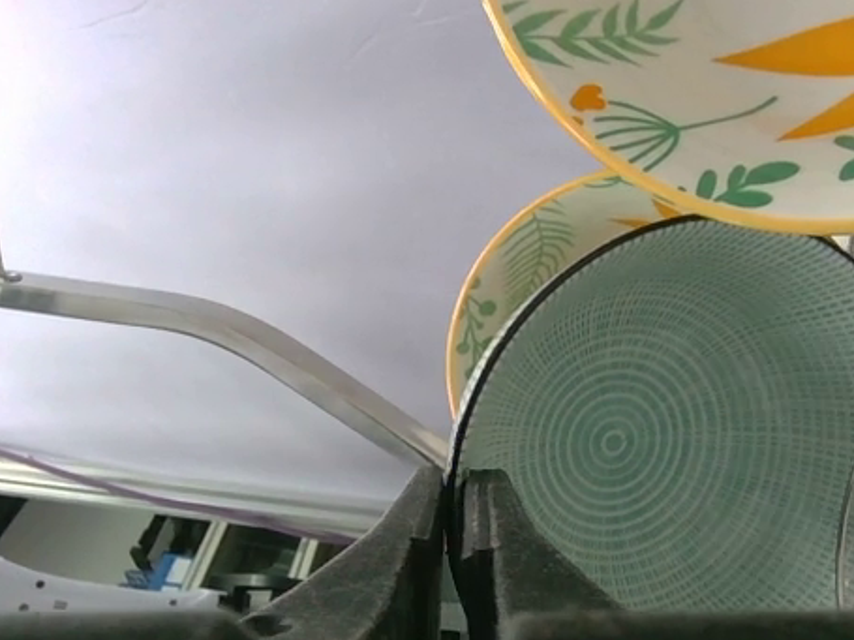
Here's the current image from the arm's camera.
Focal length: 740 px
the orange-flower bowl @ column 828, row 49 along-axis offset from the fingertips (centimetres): 5.8
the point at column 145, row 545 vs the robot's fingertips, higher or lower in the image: lower
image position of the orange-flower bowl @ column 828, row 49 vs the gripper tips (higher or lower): higher
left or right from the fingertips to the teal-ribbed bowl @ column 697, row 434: right
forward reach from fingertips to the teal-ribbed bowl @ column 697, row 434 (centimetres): 2.0
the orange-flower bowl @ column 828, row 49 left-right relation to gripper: right
